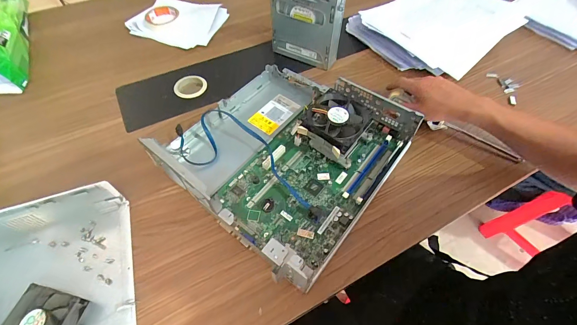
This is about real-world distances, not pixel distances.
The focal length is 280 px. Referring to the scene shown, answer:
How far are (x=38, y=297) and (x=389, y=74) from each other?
2.433ft

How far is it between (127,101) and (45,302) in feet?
1.196

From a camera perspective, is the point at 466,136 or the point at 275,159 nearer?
the point at 275,159

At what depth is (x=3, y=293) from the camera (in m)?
0.383

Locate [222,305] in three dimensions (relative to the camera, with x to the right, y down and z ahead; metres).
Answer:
(-0.088, 0.189, 0.370)

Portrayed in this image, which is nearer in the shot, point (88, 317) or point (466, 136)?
point (88, 317)

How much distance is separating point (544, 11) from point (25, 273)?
4.940 ft

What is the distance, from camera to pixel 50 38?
0.663m

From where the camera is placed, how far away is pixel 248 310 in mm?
368

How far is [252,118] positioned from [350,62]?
1.001ft

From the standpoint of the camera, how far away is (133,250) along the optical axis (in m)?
0.412

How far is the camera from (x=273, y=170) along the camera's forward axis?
0.469 m

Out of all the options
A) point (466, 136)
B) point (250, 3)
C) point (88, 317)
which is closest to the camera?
point (88, 317)

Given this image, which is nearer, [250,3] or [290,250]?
[290,250]

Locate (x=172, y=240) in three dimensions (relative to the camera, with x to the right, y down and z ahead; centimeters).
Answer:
(-17.4, 11.7, 42.1)

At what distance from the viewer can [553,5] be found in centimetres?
92.8

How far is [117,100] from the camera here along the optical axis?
0.564 m

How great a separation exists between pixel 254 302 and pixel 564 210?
1193 mm

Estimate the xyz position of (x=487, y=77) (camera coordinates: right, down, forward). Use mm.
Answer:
(466, -199, 654)

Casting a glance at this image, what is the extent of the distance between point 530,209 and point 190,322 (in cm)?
116.0

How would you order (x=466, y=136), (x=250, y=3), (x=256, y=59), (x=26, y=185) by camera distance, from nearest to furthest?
(x=26, y=185)
(x=466, y=136)
(x=256, y=59)
(x=250, y=3)

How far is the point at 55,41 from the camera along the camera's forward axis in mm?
659

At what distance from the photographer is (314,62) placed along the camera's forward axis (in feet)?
2.137
